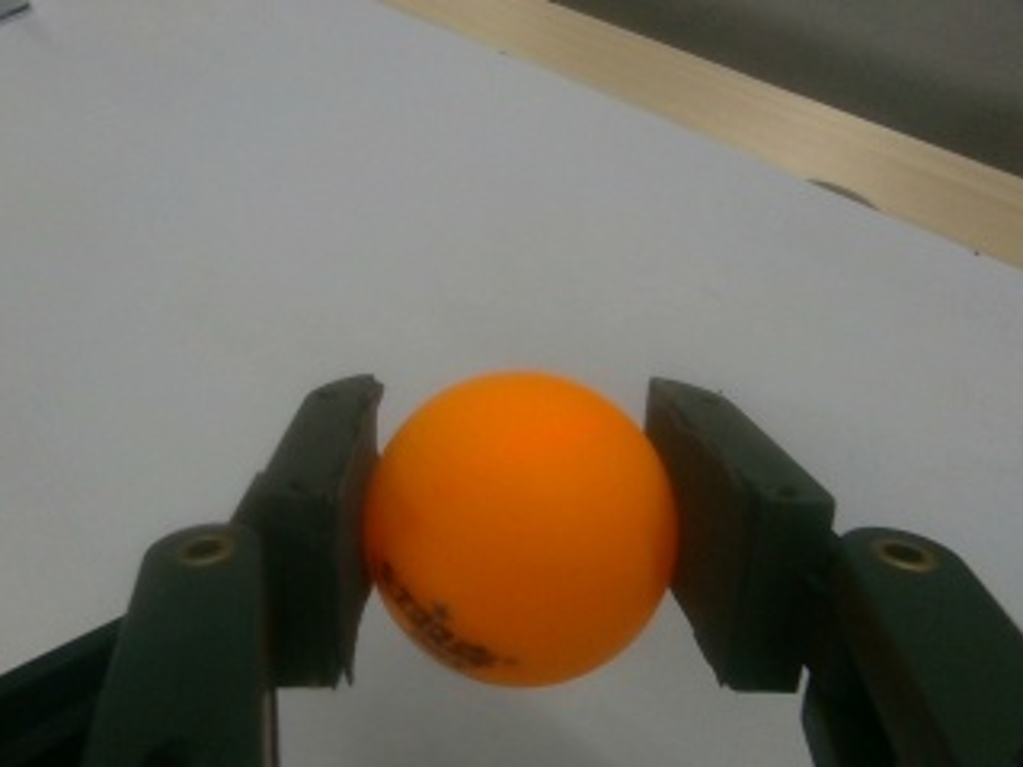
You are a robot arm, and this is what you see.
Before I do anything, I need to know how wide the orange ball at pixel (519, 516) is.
About 1.4 in
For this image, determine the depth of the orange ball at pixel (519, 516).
About 2.8 in
